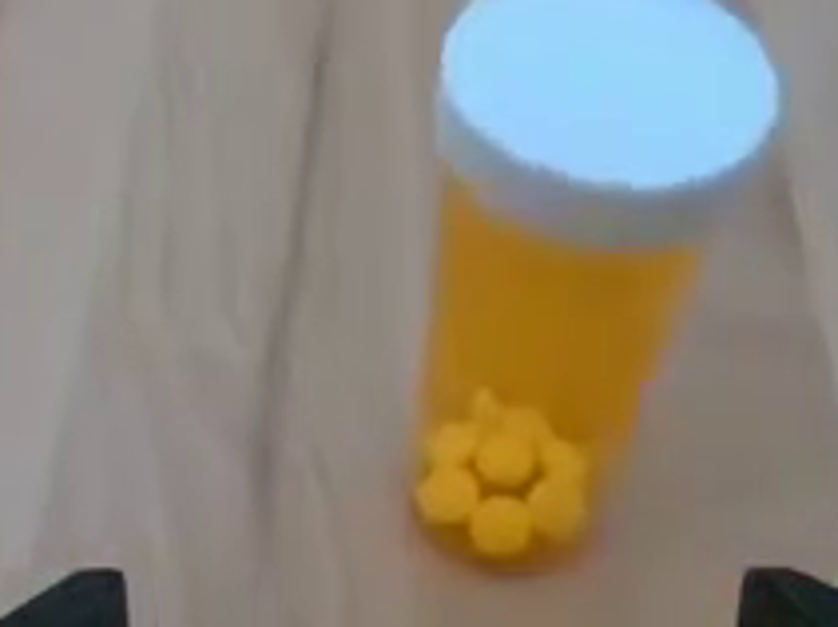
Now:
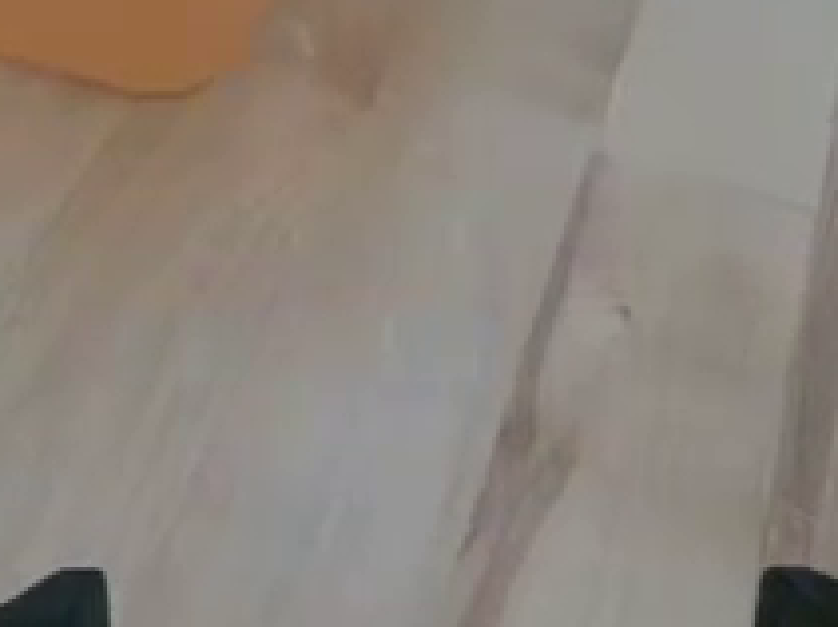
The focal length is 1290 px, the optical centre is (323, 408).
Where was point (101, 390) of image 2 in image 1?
out of view
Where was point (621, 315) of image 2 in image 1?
out of view
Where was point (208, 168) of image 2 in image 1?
out of view
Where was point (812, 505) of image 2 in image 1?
out of view
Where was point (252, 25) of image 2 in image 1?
out of view
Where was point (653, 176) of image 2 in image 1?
out of view
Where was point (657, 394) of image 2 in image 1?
out of view
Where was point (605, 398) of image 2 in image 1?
out of view
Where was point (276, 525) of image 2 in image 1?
out of view
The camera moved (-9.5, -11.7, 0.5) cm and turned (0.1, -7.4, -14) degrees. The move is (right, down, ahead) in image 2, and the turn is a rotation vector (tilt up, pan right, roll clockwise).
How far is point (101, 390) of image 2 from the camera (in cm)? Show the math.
Same point in image 1: out of view, so can't triangulate
Depth by eye ≈ 22.6 cm
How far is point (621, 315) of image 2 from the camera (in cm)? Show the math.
Same point in image 1: out of view, so can't triangulate
Depth by eye ≈ 24.3 cm
